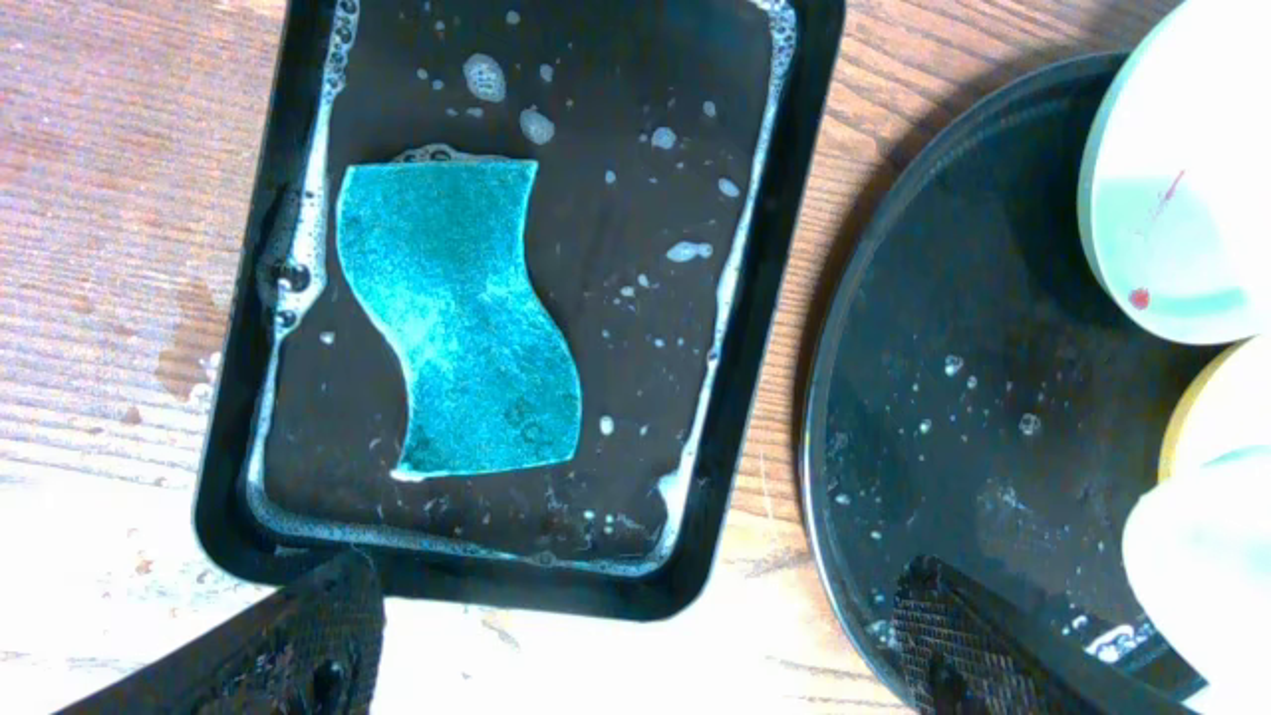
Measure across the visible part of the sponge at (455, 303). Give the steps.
True span: about 12.3 cm
Edge pixels: (427, 164), (490, 472)
Span in pixels = sqrt((490 - 427)^2 + (472 - 164)^2) = 314 px
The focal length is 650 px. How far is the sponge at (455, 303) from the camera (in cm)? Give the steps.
Depth = focal length * true span / span in pixels = 650 * 12.3 / 314 = 25.5 cm
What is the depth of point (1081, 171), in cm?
30.5
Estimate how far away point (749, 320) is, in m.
0.28
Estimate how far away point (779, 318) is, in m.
0.30
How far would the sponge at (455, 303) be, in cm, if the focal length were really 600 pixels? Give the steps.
Depth = focal length * true span / span in pixels = 600 * 12.3 / 314 = 23.5 cm
